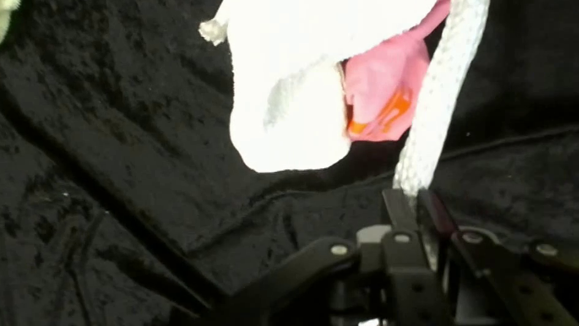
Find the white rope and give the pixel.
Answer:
(457, 51)

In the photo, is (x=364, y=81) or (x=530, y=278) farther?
(x=364, y=81)

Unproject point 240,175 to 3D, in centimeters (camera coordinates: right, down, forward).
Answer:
(-4.6, 1.2, 44.0)

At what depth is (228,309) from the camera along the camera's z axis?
0.325ft

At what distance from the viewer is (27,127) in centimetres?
52.2

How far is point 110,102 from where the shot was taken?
46.9cm

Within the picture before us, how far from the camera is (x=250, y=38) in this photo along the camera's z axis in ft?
0.77

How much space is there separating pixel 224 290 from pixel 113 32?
0.28 metres

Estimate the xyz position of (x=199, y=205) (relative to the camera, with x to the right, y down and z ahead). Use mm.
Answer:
(-91, 43, 470)

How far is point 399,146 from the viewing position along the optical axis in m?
0.37

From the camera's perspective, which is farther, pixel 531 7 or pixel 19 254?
pixel 19 254

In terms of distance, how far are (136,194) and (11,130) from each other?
0.546ft

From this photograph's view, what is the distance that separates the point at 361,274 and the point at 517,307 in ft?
0.14

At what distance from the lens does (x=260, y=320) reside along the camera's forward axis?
0.09 metres

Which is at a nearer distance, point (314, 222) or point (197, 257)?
point (314, 222)

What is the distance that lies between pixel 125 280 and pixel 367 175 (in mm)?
320

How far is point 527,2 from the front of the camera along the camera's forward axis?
305mm

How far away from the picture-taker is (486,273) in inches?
3.96
